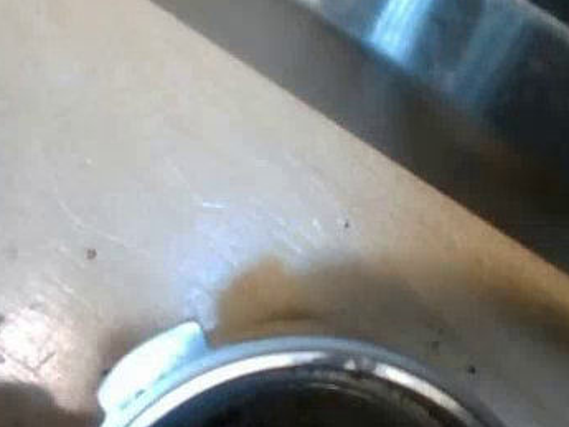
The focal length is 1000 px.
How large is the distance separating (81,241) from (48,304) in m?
0.011

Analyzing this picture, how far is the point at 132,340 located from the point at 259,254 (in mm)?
23

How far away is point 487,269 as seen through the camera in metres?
0.145

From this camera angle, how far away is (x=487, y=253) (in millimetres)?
145

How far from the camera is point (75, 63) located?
15.0cm

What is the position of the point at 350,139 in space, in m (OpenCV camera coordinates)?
(0.009, -0.011, 0.146)

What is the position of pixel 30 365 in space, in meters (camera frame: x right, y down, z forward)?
(-0.038, 0.023, 0.149)

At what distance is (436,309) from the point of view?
145 millimetres

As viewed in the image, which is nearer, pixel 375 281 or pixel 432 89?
pixel 432 89

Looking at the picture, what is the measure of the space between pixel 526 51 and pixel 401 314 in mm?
55

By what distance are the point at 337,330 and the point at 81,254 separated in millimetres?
40

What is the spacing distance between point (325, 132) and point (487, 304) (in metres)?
0.034

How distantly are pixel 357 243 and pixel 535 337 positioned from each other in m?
0.029

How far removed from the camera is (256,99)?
147 mm

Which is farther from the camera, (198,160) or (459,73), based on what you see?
(198,160)

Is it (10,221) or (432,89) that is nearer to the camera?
(432,89)

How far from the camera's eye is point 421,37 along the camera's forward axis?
4.05 inches

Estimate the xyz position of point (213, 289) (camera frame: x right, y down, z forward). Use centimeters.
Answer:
(-1.0, 1.1, 14.8)

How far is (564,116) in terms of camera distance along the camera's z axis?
3.97 inches

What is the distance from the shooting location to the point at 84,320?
0.489ft

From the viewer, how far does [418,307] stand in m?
0.145
